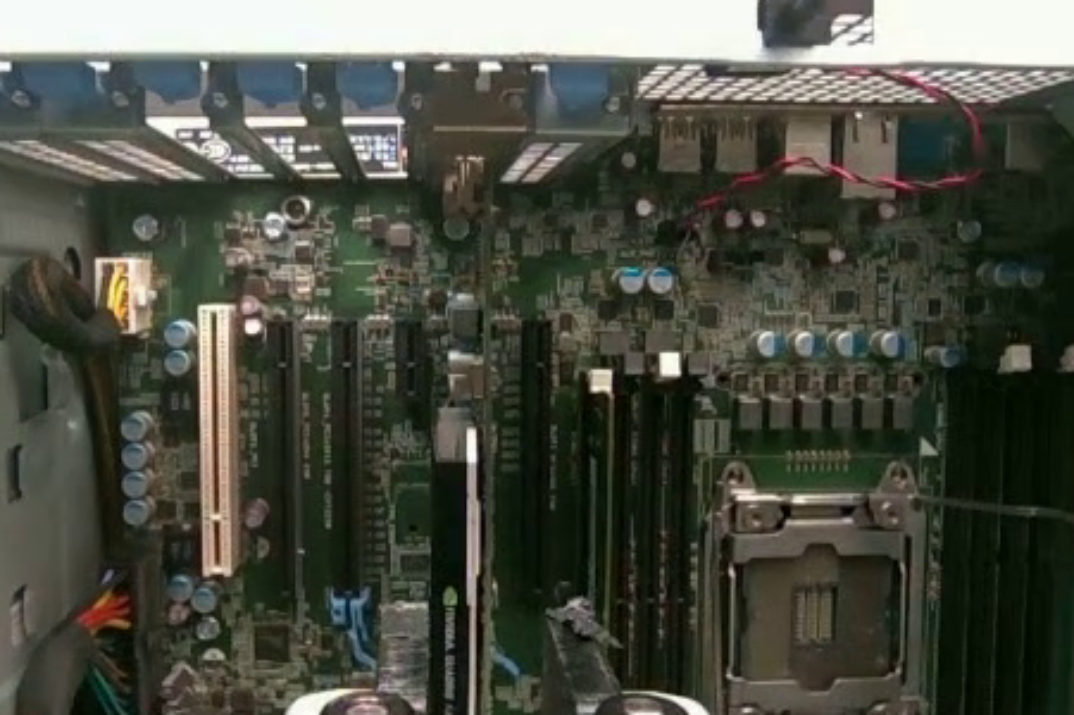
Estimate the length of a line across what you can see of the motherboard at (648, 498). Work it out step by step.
True size ≈ 26.7 cm
Edges: (151, 534), (947, 477)
Size in the image = √((947 − 151)² + (534 − 477)²) = 798 px
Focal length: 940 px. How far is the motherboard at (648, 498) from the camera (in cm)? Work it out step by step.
Distance = focal length × true size / size in the image = 940 × 26.7 / 798 = 31.5 cm
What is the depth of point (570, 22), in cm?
15.4
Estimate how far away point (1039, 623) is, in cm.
31.8
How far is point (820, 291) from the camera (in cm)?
31.0
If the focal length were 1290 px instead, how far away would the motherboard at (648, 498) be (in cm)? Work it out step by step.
Distance = focal length × true size / size in the image = 1290 × 26.7 / 798 = 43.2 cm
